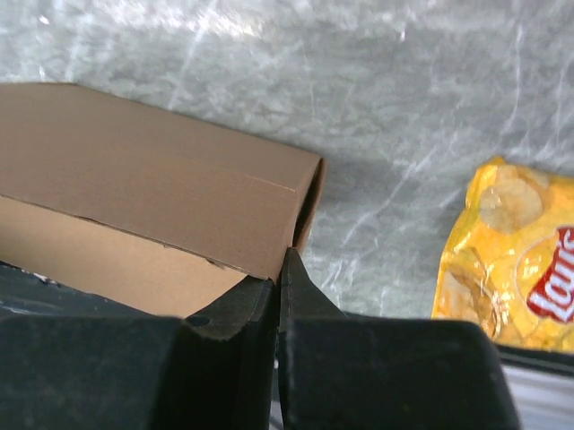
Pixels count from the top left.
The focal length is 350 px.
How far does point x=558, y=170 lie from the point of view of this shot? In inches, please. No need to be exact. About 12 inches from the camera.
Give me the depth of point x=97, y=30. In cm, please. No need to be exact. Roughly 33 centimeters.
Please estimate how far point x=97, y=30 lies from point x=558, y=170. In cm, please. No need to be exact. Around 44 centimeters, point to point.
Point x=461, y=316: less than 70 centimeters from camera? Yes
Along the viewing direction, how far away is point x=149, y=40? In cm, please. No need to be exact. The depth is 32 centimeters.
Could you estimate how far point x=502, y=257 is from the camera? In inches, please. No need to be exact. That's 12 inches.
